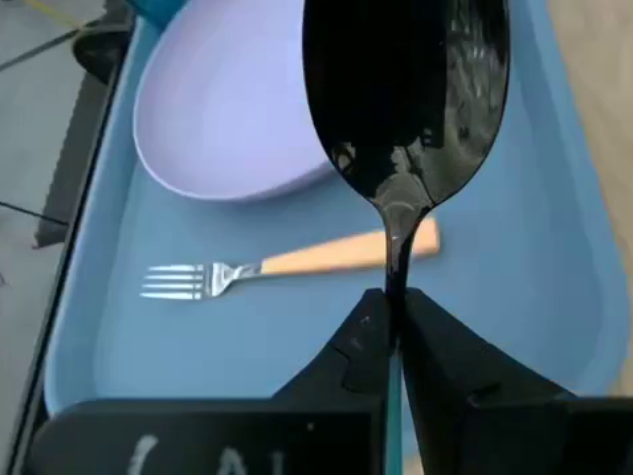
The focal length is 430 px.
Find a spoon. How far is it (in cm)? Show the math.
Position in the image: (405, 118)
Edges: (323, 148), (490, 148)
Size in pixels = 490 − 323 = 167 px
Physical size ≈ 3.7 cm
Distance from the camera = focal length × physical size ÷ size in pixels = 430 × 3.7 ÷ 167 = 9.5 cm
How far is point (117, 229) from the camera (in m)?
0.347
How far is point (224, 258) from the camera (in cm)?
29.6
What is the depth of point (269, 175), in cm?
29.9
